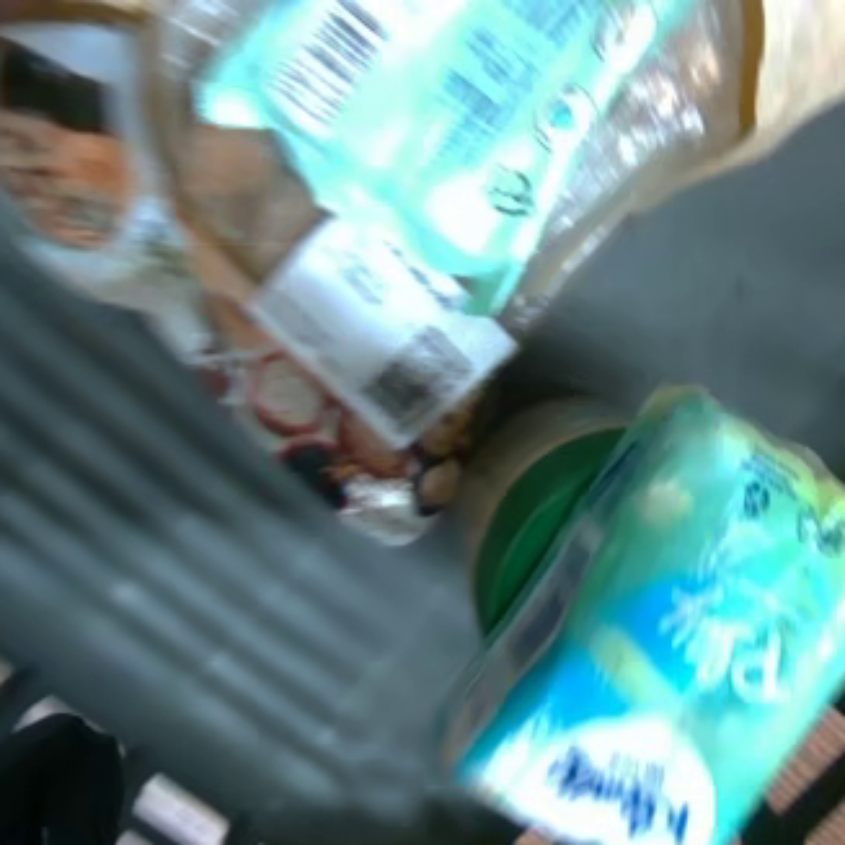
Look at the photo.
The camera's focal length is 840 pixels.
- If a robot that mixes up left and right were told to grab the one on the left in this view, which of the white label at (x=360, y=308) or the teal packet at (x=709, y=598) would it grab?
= the teal packet
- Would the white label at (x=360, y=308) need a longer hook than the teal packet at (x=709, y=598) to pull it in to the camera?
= yes
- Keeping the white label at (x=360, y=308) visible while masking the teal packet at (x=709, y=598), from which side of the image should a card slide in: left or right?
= right
